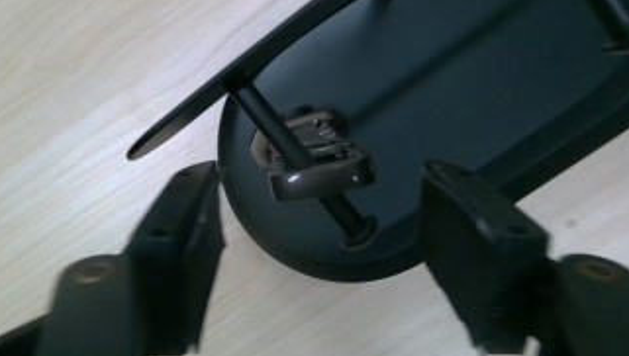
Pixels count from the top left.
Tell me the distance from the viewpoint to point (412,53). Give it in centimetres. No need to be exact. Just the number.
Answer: 26
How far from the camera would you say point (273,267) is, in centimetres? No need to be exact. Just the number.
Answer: 27
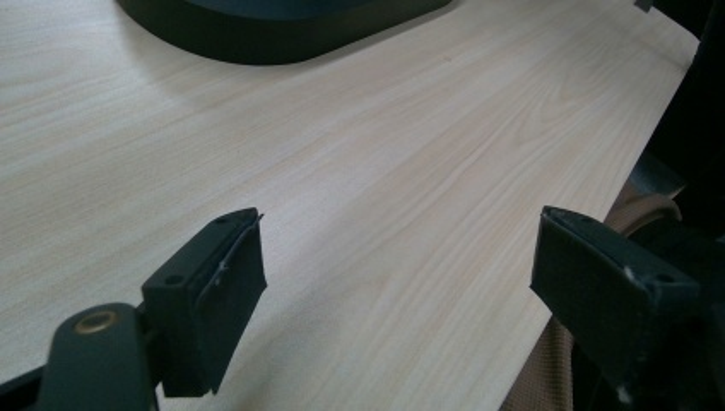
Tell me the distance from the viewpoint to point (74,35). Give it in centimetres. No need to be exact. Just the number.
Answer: 18
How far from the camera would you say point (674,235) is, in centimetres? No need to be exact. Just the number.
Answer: 29
